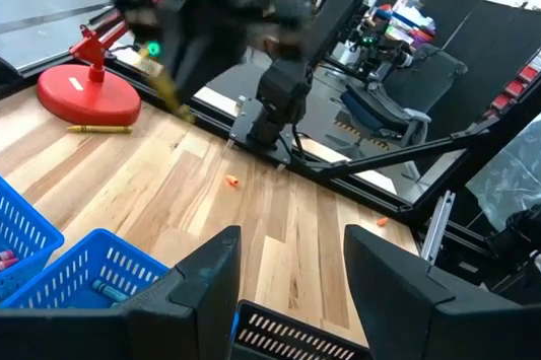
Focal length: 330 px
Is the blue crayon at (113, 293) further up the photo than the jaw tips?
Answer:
no
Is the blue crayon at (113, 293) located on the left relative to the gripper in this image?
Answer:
yes
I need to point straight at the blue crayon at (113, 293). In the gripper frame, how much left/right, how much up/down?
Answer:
left by 155 millimetres, down by 148 millimetres
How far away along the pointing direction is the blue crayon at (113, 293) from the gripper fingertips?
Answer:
161 millimetres
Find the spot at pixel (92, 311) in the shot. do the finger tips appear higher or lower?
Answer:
higher
